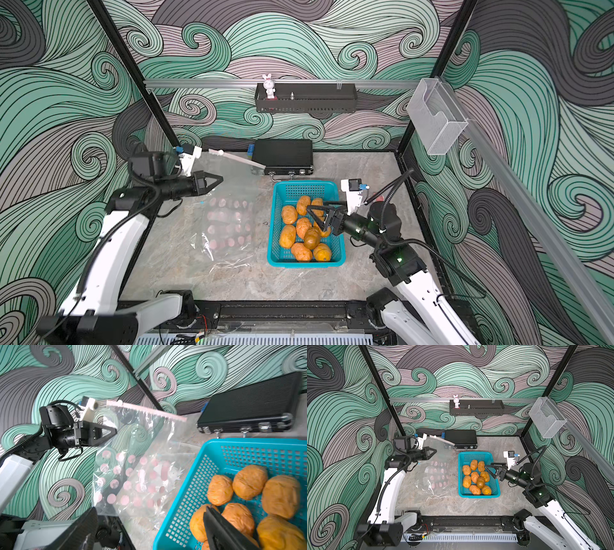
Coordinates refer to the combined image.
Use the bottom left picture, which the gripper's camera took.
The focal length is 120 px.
how far till the fingertips are even with the potatoes @ (249,482)
Report lengths in cm. Roughly is fine.
16 cm.
Looking at the gripper, is the potatoes @ (249,482) off to its left or its right?
Right.
